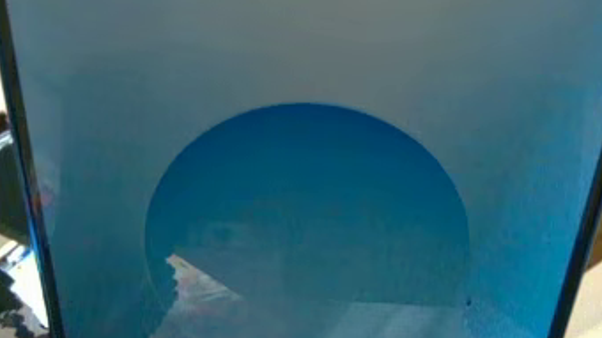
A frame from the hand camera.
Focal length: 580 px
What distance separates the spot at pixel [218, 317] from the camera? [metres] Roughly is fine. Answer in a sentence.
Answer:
The spot at pixel [218, 317] sits about 0.09 m away.
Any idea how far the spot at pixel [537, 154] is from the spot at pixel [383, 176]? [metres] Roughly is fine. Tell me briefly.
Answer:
About 0.02 m apart.
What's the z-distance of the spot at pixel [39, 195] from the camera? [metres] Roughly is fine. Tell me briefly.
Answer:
Maybe 0.08 m.
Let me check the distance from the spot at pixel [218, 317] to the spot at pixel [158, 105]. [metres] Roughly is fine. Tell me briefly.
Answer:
Roughly 0.03 m.
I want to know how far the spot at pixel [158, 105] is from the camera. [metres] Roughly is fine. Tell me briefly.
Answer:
Roughly 0.07 m.
